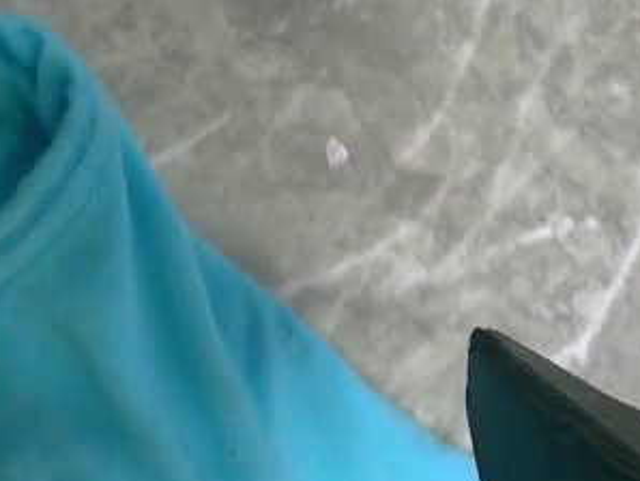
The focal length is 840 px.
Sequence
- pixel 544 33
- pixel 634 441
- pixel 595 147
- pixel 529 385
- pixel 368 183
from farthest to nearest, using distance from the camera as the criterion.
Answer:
pixel 595 147, pixel 544 33, pixel 368 183, pixel 529 385, pixel 634 441

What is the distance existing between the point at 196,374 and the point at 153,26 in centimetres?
7.8

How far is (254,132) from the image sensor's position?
0.19 metres

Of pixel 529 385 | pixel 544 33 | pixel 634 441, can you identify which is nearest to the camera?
pixel 634 441

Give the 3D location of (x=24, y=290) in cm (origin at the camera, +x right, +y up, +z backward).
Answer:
(-5.8, -1.0, -16.1)

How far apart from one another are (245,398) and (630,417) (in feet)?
0.38

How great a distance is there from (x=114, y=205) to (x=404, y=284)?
9.9cm

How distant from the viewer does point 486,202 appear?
0.25m

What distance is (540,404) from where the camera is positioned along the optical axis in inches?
4.45

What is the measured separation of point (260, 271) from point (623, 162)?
0.15m

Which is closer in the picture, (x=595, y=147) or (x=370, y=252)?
(x=370, y=252)

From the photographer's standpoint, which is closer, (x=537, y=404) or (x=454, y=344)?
(x=537, y=404)

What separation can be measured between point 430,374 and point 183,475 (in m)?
0.09

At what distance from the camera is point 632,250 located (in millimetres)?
311

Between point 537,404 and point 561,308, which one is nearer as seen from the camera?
point 537,404

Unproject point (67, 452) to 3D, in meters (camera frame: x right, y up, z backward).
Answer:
(-0.054, -0.046, -0.177)

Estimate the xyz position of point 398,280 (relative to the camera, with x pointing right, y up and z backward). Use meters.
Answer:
(0.021, -0.011, -0.236)

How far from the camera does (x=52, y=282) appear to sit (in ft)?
0.54

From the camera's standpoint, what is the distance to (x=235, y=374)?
0.20 meters

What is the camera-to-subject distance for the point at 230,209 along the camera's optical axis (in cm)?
19.3

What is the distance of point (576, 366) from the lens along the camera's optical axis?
0.31m

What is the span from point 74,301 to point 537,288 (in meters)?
0.17

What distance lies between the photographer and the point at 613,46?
0.27 meters
